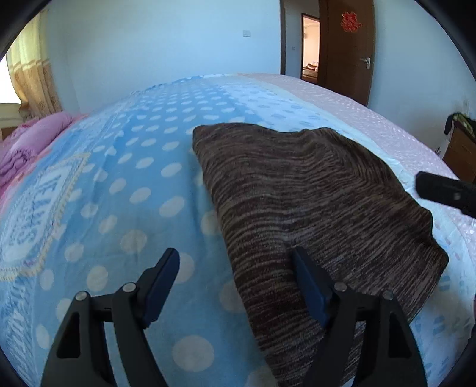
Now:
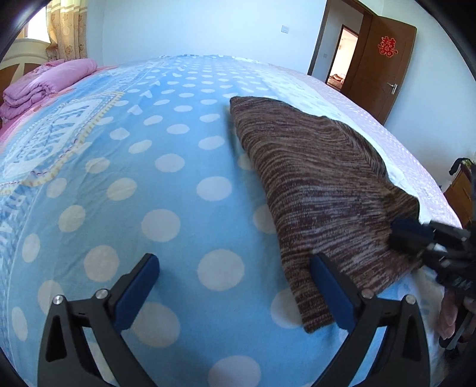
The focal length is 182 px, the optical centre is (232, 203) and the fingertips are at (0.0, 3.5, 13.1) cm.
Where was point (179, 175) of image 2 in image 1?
[144, 256]
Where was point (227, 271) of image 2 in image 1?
[198, 354]
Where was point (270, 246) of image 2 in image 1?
[239, 326]
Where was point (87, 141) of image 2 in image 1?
[63, 223]
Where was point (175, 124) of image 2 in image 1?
[138, 188]
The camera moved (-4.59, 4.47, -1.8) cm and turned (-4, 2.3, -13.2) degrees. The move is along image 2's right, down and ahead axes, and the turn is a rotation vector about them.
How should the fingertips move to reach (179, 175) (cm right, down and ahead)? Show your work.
Same point in image 1: (144, 256)
Lens distortion: too large to triangulate
Estimated depth ≈ 16.6 cm
Right of the camera ≈ -5.0 cm
Down from the camera ≈ -2.6 cm
Offset = (right, down, depth) - fingertips = (-5.0, -2.6, 16.6) - (0.0, 3.5, 13.1) = (-5.0, -6.1, 3.5) cm
Between the fingers? no
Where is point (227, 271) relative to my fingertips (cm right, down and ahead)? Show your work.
Same point in image 1: (198, 354)
Lens distortion: too large to triangulate
Estimated depth ≈ 11.3 cm
Right of the camera ≈ -0.3 cm
Down from the camera ≈ 4.4 cm
Offset = (right, down, depth) - fingertips = (-0.3, 4.4, 11.3) - (0.0, 3.5, 13.1) = (-0.3, 0.9, -1.8) cm
Between the fingers? yes
